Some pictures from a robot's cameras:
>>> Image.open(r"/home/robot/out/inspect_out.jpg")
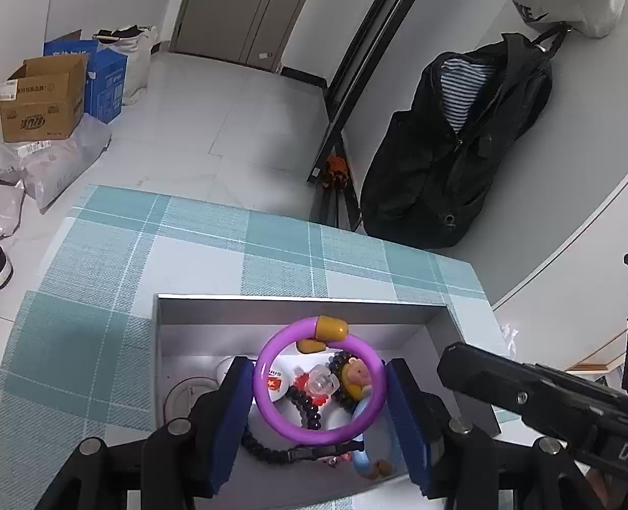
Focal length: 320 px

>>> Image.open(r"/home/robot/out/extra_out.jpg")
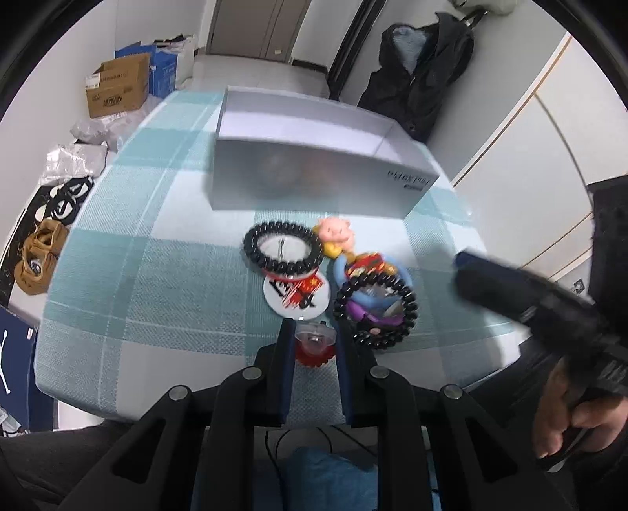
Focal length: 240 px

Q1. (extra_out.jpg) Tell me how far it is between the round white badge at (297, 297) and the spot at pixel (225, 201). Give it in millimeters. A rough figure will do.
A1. 87 mm.

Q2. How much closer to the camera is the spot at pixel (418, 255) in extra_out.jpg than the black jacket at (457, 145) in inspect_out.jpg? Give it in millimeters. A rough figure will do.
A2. 225 mm.

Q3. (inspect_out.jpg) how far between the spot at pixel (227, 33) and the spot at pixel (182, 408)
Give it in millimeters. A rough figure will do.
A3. 2481 mm.

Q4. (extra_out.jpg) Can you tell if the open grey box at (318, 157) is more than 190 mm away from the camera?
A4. No.

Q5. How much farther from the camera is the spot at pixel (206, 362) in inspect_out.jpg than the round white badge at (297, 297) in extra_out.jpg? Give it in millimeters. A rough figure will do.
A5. 31 mm.

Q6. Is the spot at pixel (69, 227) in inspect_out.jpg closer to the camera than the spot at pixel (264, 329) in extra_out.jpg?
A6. No.

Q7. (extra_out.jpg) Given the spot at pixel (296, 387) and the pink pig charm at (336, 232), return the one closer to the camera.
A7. The spot at pixel (296, 387).

